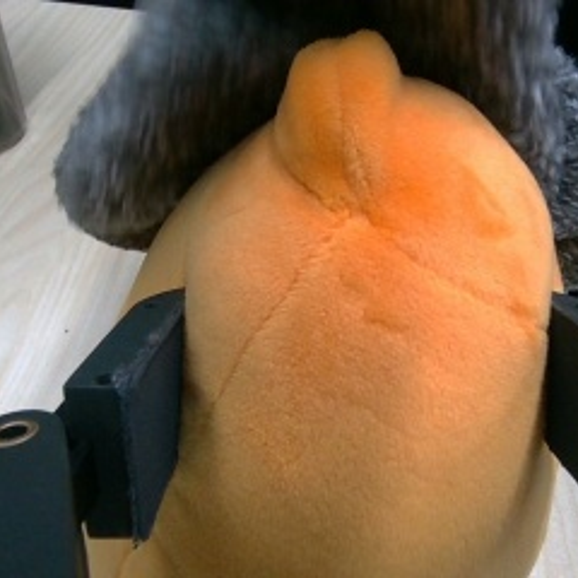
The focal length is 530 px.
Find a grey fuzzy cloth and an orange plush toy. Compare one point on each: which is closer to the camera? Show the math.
Grey fuzzy cloth: at (193, 85), depth ≈ 9.7 cm
Orange plush toy: at (352, 246), depth ≈ 7.7 cm
Comparison: 7.7 < 9.7
Answer: orange plush toy
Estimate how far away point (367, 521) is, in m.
0.072
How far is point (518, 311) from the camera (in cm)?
8.1
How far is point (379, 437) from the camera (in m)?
0.073
